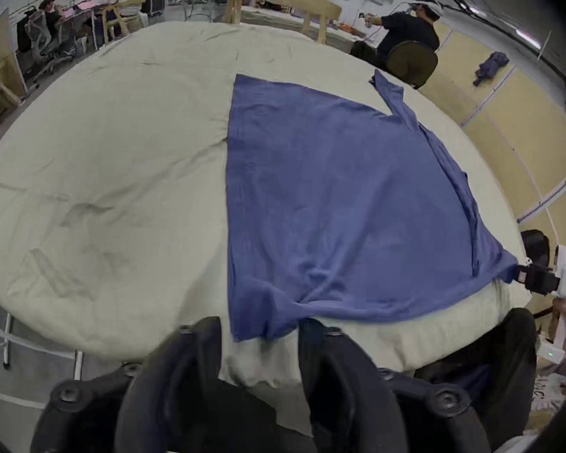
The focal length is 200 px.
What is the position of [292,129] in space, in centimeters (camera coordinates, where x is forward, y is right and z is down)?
(25.3, 1.4, -12.9)

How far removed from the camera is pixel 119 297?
0.114 m

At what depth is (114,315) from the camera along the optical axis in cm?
10.7

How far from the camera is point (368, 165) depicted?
0.265 metres

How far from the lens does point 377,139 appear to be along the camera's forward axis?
1.037 ft

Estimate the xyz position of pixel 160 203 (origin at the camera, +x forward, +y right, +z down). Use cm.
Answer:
(15.7, -10.7, -2.1)

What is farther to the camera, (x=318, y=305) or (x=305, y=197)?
(x=305, y=197)

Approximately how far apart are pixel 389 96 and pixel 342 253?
60.0 cm

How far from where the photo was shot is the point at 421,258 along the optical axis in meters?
0.219

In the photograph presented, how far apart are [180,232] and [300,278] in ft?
0.349

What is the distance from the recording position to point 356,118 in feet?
1.076

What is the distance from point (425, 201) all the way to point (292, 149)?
0.226 m

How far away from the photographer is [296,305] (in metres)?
0.151

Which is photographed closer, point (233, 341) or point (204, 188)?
point (233, 341)

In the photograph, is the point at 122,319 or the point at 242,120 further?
the point at 242,120

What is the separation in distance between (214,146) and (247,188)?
0.218 feet

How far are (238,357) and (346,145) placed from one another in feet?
0.939

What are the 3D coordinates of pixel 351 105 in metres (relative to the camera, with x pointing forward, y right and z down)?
(0.351, 0.141, -0.242)

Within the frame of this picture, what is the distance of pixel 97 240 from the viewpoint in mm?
123

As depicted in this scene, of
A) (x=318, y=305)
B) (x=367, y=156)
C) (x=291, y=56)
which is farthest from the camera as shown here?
(x=291, y=56)

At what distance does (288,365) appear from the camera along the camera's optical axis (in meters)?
0.141

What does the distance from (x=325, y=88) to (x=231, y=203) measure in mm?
349

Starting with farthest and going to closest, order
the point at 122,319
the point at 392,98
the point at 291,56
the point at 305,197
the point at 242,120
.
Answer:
the point at 392,98
the point at 291,56
the point at 242,120
the point at 305,197
the point at 122,319
